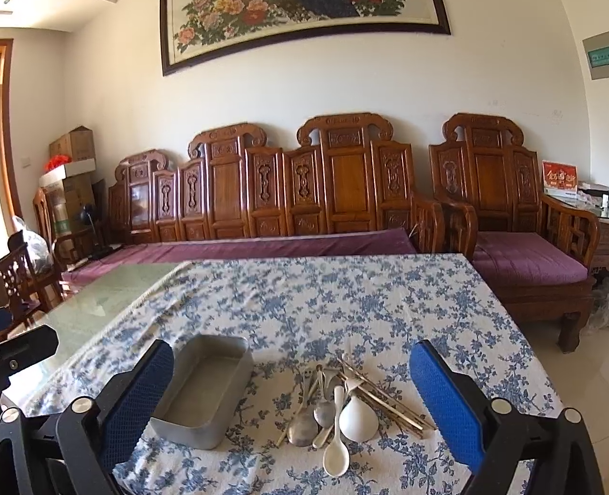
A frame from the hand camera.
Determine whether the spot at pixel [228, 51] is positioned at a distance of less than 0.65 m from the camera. no
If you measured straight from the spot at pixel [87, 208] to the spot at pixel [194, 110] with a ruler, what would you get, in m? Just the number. 1.00
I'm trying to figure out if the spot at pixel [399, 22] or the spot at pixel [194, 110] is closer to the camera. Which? spot at pixel [399, 22]
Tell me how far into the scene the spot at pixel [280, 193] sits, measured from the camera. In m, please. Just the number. 1.61
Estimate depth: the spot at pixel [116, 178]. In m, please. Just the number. 1.86
